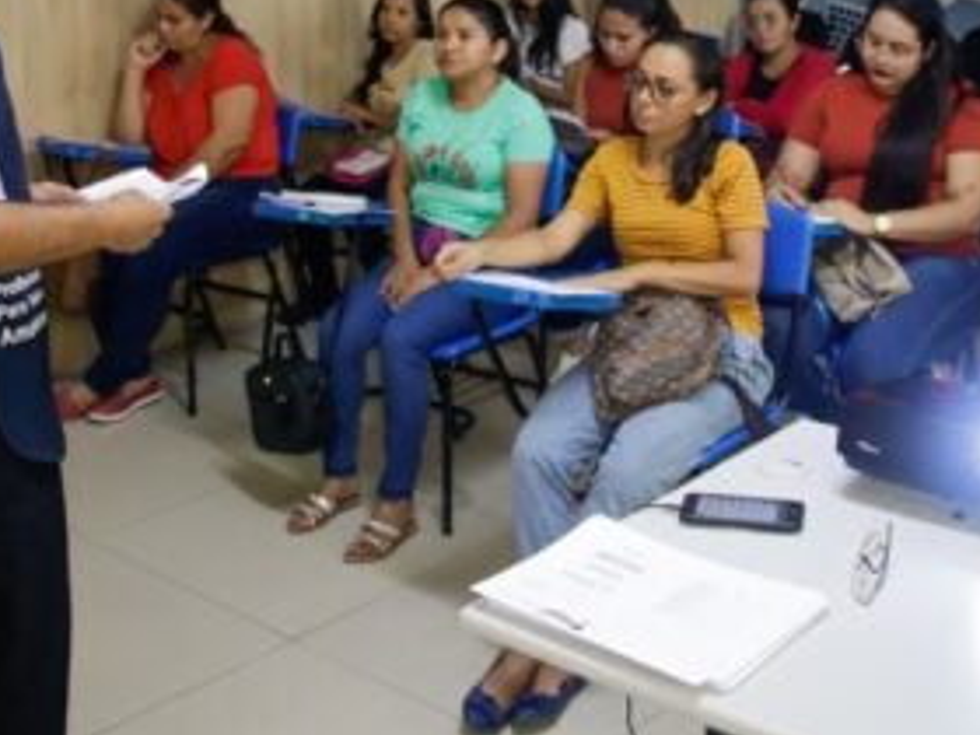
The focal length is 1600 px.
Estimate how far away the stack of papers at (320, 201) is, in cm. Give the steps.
Edge pixels: (260, 197), (369, 204)
Physical span across the line of sight ≈ 27.9 cm
Span in the image = √((369 − 260)² + (204 − 197)²) = 109 px
Depth = focal length × physical span / span in the image = 1600 × 27.9 / 109 = 409.5 cm
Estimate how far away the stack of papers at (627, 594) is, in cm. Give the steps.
Edge pixels: (473, 588), (825, 610)
Physical span across the line of sight ≈ 39.1 cm
Span in the image = √((825 − 473)² + (610 − 588)²) = 353 px
Depth = focal length × physical span / span in the image = 1600 × 39.1 / 353 = 177.2 cm
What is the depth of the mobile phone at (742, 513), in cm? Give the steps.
Edge pixels: (677, 507), (804, 518)
Physical span across the line of sight ≈ 16.1 cm
Span in the image = √((804 − 677)² + (518 − 507)²) = 127 px
Depth = focal length × physical span / span in the image = 1600 × 16.1 / 127 = 202.8 cm
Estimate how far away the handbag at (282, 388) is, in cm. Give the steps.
Edge pixels: (279, 334), (295, 456)
Physical span across the line of sight ≈ 30.0 cm
Span in the image = √((295 − 279)² + (456 − 334)²) = 123 px
Depth = focal length × physical span / span in the image = 1600 × 30.0 / 123 = 390.2 cm
